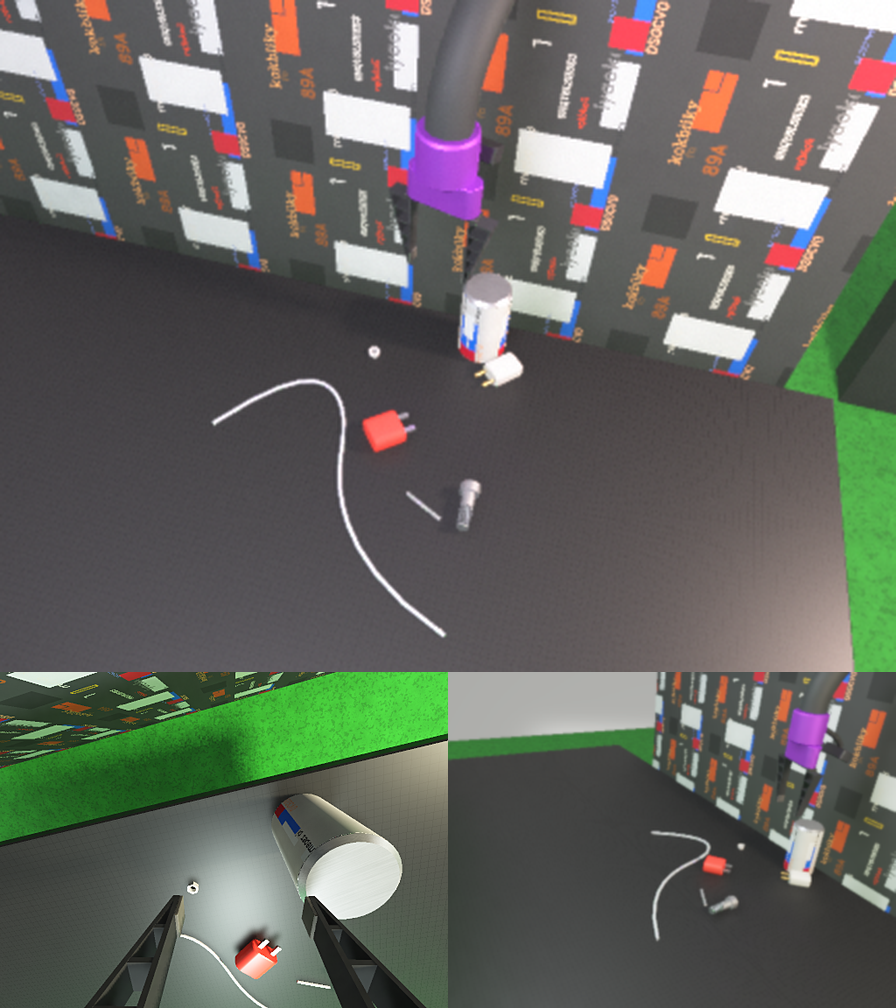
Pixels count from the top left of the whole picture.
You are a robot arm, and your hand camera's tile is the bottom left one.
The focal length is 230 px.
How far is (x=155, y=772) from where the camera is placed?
3.502ft

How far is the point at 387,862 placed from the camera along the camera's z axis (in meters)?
0.142

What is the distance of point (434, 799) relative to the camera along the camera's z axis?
0.246m

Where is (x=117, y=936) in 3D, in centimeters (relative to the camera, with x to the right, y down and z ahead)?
(-15.5, 14.1, 33.8)

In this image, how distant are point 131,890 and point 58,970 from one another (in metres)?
0.215

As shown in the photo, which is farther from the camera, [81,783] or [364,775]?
[81,783]

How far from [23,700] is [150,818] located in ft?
1.134

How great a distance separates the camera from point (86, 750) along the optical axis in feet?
3.410

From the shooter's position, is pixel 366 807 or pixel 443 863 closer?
pixel 366 807

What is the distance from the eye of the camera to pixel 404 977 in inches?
13.89

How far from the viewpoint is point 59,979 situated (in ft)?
1.247

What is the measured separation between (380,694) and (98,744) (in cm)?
119.4

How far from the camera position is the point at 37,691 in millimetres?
363

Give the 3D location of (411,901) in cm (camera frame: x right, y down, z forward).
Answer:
(24.2, 7.9, 29.8)

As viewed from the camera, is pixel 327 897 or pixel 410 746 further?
pixel 410 746

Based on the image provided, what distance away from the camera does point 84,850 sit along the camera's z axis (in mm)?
284

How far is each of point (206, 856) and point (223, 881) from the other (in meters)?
0.040
